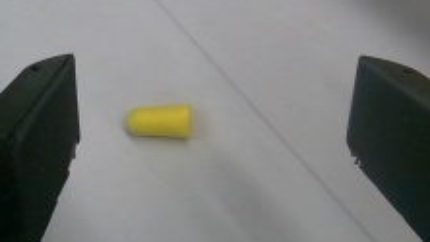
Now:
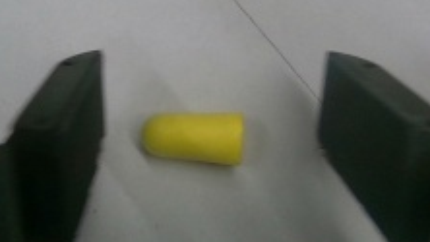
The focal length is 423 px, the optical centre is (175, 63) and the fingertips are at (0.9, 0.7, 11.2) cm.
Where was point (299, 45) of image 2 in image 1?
[230, 60]
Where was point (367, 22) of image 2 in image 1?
[276, 43]
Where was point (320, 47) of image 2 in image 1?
[244, 61]
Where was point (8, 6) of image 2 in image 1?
[37, 46]
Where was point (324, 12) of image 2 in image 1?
[247, 38]
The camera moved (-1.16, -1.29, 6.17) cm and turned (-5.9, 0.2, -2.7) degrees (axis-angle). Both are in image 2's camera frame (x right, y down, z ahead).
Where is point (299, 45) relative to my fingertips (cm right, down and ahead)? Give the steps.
In image 1: (230, 60)
Lens distortion: small
Corrected for the turn = (230, 60) rotated by (5.9, -0.2, 2.7) degrees = (230, 19)
Disparity in x = 230 - 299 = -69 px
Pixels from centre = 230 - 175 = 55 px
Depth = (focal length · move right - pixels from centre · move ahead) / disparity = (423 · (-1.16) - 55 · 6.17) / (-69) = (-490.68 - 339.35) / (-69) = -830.03 / (-69) = 12.0 cm
Right of the camera = (x - centre x) · depth / focal length = (299 - 175) · 12.0 / 423 = 3.5 cm
Down from the camera = (y - centre y) · depth / focal length = (45 - 63) · 12.0 / 423 = -0.5 cm
From the fingertips = (right, down, depth) - fingertips = (3.5, -0.5, 12.0) - (0.9, 0.7, 11.2) = (2.6, -1.2, 0.8) cm
Would closing now pinch that exact spot? maybe
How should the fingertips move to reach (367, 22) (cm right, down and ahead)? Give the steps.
In image 1: (276, 43)
Lens distortion: small
Corrected for the turn = (276, 43) rotated by (5.9, -0.2, 2.7) degrees = (277, 4)
Disparity in x = 277 - 367 = -90 px
Pixels from centre = 277 - 175 = 102 px
Depth = (focal length · move right - pixels from centre · move ahead) / disparity = (423 · (-1.16) - 102 · 6.17) / (-90) = (-490.68 - 629.34) / (-90) = -1120.02 / (-90) = 12.4 cm
Right of the camera = (x - centre x) · depth / focal length = (367 - 175) · 12.4 / 423 = 5.6 cm
Down from the camera = (y - centre y) · depth / focal length = (22 - 63) · 12.4 / 423 = -1.2 cm
From the fingertips = (right, down, depth) - fingertips = (5.6, -1.2, 12.4) - (0.9, 0.7, 11.2) = (4.7, -1.9, 1.2) cm
Would closing now pinch that exact spot? no
